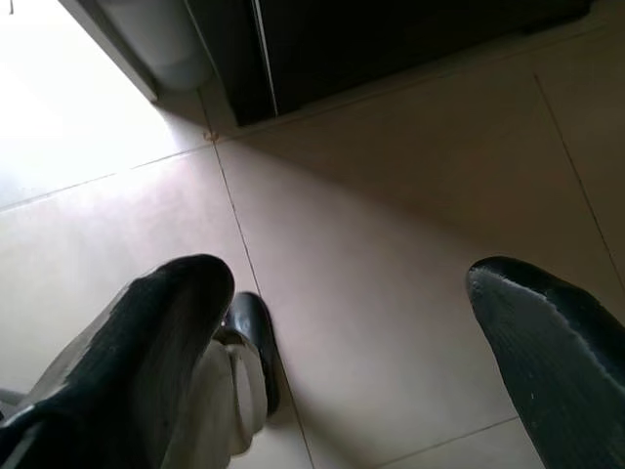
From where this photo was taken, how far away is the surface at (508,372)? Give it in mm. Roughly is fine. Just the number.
87

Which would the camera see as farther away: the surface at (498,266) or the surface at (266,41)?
surface at (266,41)

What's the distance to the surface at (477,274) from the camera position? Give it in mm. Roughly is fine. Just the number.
98

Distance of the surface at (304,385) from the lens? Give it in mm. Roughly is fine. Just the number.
636

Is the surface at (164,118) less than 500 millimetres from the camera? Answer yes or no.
No.

